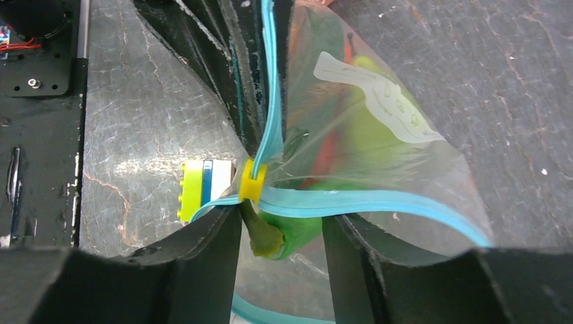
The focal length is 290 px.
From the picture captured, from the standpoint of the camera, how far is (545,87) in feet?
1.265

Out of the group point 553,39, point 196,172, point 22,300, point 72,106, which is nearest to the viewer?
point 22,300

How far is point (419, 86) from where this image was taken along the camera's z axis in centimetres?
37.4

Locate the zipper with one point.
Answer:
(378, 203)

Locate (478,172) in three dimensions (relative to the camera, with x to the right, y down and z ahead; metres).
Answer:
(0.237, 0.012, 0.355)

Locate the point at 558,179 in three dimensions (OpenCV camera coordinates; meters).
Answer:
(0.339, 0.020, 0.360)

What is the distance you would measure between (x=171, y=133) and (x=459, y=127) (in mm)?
353

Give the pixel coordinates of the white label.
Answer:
(378, 95)

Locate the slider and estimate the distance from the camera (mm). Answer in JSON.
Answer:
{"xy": [251, 181], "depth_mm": 113}

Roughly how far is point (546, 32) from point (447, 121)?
209 mm

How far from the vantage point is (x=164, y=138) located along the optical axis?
33.9cm

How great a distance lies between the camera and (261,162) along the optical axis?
0.111 m

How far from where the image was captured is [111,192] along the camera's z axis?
32.2 centimetres

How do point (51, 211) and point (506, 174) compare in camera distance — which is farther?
point (506, 174)

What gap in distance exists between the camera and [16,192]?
0.312 m

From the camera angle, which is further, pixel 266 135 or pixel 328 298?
pixel 328 298

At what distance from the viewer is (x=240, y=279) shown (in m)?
0.311

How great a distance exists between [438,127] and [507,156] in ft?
0.309

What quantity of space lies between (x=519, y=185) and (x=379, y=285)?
1.304ft

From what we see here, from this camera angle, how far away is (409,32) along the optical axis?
39.0 cm
